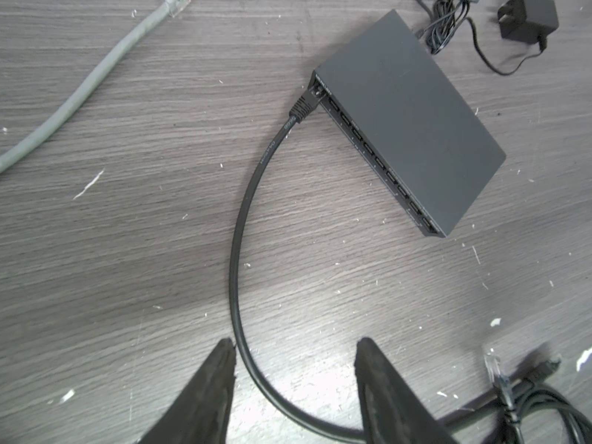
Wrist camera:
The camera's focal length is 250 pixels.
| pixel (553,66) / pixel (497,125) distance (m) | 0.135 |
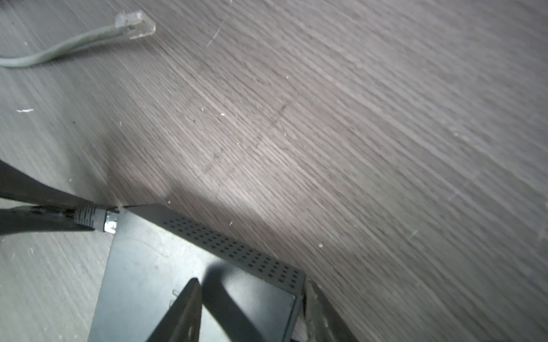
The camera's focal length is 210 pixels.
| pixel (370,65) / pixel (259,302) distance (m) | 0.115 |
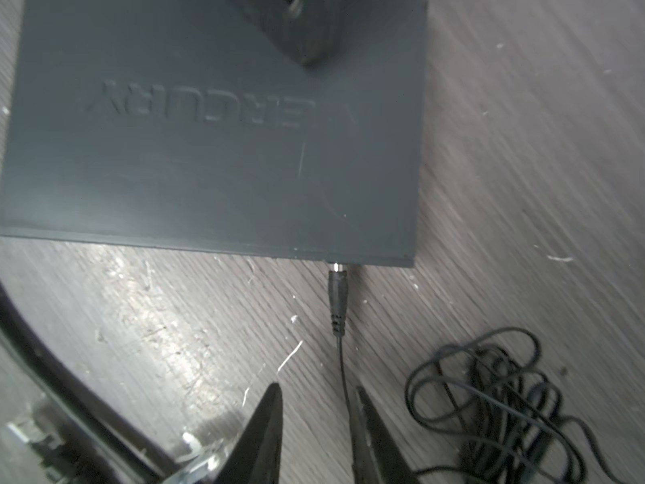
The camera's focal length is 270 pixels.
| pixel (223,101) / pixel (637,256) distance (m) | 0.204 |
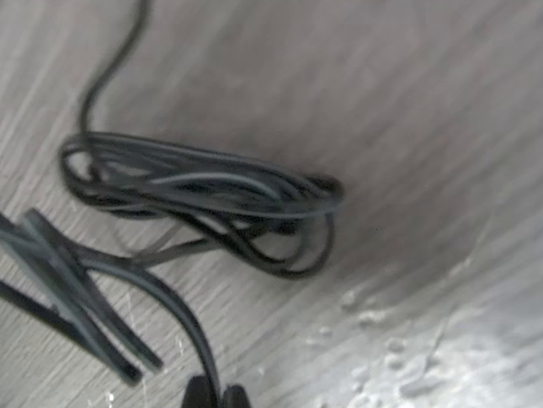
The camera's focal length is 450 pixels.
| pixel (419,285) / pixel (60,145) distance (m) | 0.101 |
